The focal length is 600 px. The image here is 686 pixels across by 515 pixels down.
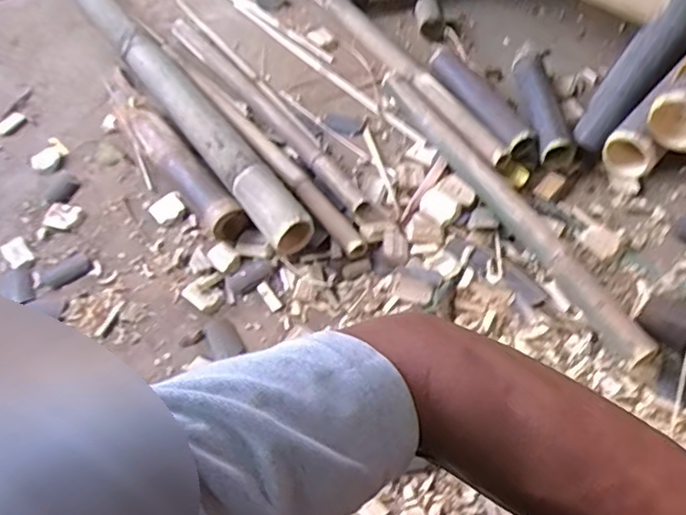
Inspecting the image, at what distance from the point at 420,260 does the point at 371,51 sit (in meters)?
0.490

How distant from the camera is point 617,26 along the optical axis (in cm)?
117.8

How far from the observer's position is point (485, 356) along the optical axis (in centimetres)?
29.7

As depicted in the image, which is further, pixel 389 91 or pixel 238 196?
pixel 389 91

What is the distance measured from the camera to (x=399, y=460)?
26.3 cm

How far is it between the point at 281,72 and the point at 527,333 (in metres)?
0.685

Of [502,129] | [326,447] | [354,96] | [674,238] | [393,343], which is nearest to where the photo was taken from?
[326,447]

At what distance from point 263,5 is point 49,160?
1.770ft

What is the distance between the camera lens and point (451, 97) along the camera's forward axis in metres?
1.048

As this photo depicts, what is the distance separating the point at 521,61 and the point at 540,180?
25.1cm

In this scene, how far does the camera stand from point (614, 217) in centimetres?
92.6

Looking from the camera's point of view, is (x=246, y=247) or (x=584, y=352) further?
(x=246, y=247)

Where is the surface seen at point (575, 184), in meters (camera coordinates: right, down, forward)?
(0.378, -0.119, 0.970)

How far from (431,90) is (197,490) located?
931mm

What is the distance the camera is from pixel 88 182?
3.299 ft

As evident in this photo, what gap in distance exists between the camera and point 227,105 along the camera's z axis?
1.060m

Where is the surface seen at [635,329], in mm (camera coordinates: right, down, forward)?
(372, 91, 758)

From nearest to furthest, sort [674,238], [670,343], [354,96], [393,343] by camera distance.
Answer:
[393,343] → [670,343] → [674,238] → [354,96]

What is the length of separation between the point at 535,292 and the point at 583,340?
9.1 cm

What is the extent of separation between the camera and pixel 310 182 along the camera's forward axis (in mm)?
983

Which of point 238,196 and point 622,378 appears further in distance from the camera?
point 238,196

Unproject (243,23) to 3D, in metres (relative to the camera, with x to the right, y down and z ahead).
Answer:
(-0.206, -0.486, 1.250)

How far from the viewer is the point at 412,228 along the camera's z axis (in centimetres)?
92.2
